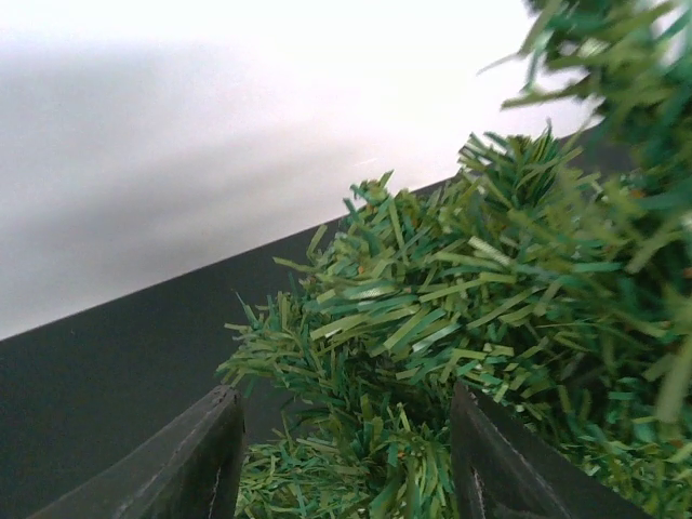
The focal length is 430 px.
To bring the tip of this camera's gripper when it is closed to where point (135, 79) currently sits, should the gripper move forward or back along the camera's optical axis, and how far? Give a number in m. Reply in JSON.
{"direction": "forward", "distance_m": 0.203}

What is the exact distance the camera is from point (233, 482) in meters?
0.087

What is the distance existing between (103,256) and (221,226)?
0.380 ft

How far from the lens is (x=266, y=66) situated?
1.124 feet

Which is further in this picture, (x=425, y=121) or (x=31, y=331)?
(x=425, y=121)

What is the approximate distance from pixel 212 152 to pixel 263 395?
22.9cm

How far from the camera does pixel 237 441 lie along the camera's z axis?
0.091 metres

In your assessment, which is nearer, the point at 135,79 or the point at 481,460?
the point at 481,460

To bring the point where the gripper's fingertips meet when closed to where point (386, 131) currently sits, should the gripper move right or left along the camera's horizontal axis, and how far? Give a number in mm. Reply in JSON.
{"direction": "right", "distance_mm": 43}

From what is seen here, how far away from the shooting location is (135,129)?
32.7cm

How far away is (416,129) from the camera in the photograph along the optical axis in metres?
0.497

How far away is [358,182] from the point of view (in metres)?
0.519

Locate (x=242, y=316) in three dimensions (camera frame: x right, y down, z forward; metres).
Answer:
(-0.111, 0.057, 0.449)

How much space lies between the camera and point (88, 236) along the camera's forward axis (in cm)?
38.0

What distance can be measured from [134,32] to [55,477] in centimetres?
34.9

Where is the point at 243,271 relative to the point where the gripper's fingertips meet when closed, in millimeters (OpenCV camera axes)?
(-118, -22, 386)

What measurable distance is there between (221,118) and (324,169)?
0.141 meters

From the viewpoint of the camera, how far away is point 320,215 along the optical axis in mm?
531

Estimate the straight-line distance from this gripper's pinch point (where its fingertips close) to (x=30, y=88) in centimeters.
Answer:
30.6

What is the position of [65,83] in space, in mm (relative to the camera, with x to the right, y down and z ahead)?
(-187, -118, 279)

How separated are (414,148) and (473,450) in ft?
1.581

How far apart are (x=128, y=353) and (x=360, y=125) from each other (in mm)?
327

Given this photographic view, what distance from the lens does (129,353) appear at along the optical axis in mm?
412

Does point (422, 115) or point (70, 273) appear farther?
point (422, 115)

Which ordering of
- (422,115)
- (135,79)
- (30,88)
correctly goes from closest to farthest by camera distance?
(30,88), (135,79), (422,115)

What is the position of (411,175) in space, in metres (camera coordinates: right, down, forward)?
(0.085, -0.115, 0.565)

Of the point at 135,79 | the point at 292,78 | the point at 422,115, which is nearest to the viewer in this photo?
the point at 135,79
